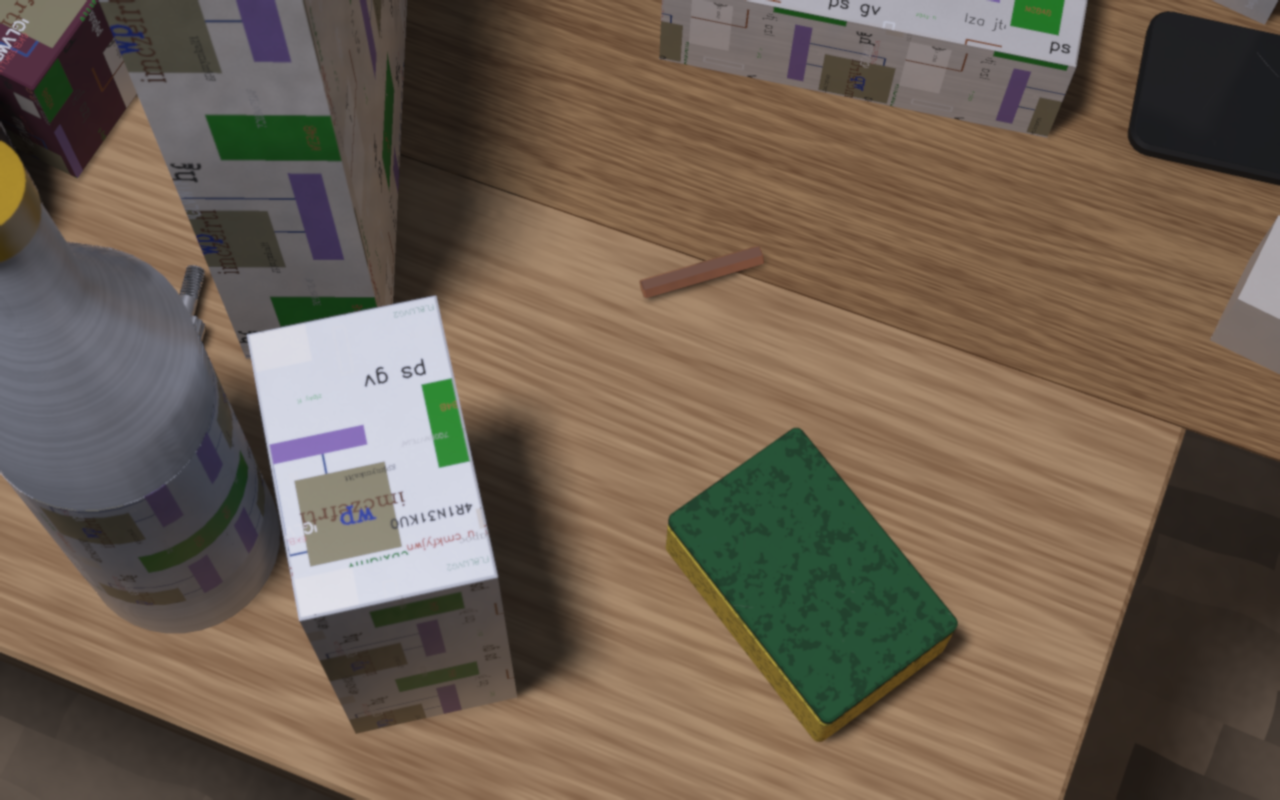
Looking through the camera, point (779, 668) is about 78.0 centimeters away.
From the lens, the box at (383, 513) is about 66.4 centimeters away.
The distance separating point (154, 598) and point (9, 313) is roughly 20.6 centimeters.
The direct distance between the sponge at (808, 583) and the box at (383, 513) works out to 19.1 centimeters.
The sponge at (808, 583) lies at roughly 78.7 centimeters from the camera.
Point (824, 737) appears at a camera distance of 79.6 centimeters.
The depth at point (981, 627) is 82.1 centimeters.
